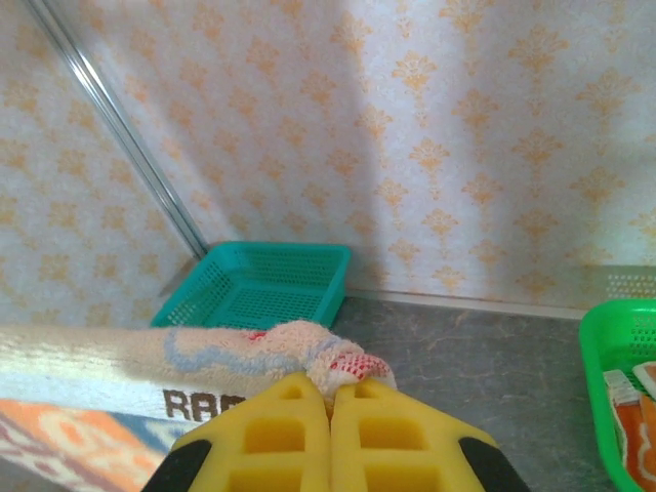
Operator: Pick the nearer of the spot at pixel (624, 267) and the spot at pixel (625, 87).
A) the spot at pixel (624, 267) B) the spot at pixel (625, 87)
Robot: B
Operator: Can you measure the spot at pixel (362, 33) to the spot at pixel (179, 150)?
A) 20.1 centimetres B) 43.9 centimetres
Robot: B
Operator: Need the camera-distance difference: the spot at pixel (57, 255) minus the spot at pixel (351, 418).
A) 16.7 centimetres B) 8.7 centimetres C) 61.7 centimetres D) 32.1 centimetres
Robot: C
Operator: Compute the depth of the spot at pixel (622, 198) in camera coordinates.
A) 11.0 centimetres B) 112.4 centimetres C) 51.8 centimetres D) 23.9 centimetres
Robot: C
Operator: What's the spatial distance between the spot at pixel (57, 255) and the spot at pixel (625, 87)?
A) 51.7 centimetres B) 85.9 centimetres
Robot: B
